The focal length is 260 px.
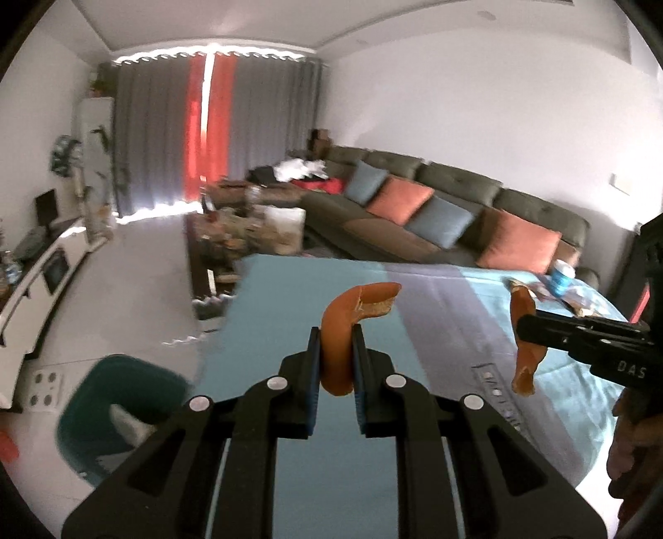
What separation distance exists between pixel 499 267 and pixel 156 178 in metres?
3.898

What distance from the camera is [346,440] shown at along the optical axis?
0.173 meters

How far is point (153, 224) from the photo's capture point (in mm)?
2585

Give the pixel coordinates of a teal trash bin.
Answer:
(120, 411)

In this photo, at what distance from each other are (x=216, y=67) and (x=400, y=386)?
3.977 m

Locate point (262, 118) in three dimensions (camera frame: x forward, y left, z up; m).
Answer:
(3.134, 1.046, 2.176)

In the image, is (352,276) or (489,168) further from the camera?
(489,168)

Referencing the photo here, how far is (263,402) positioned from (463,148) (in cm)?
233.5

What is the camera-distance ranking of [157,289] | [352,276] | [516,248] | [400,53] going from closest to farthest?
1. [352,276]
2. [516,248]
3. [157,289]
4. [400,53]

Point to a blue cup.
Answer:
(562, 280)

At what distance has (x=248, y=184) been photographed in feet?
8.723

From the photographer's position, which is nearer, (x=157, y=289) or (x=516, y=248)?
(x=516, y=248)

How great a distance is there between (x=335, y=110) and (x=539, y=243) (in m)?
3.253

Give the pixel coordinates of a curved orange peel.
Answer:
[348,319]

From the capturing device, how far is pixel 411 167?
2.083 meters

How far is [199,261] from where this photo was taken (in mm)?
1084

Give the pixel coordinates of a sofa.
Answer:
(460, 182)

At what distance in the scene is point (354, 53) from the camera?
8.515 ft

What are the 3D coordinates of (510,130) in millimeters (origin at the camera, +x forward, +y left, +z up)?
(1400, -1362, 1070)

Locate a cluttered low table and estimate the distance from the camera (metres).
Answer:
(249, 232), 1.068 metres

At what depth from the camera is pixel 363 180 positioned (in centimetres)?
230.6

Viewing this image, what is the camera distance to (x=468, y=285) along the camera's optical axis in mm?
421
